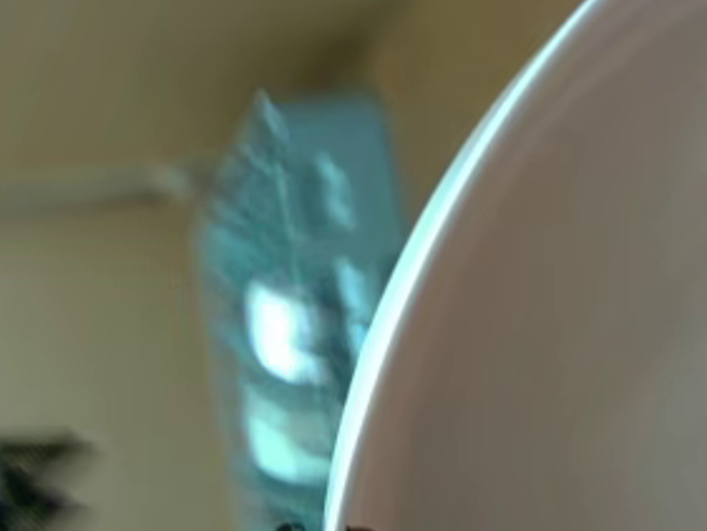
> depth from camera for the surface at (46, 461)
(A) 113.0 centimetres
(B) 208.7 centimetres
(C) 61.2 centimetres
C
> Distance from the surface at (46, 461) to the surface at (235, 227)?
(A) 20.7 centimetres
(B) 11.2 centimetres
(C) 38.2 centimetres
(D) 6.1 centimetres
C
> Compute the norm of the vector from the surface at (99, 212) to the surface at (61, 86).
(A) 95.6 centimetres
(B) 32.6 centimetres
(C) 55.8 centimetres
B
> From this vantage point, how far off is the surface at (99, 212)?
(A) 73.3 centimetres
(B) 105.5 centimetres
B
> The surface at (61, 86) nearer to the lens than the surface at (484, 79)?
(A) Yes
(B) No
B
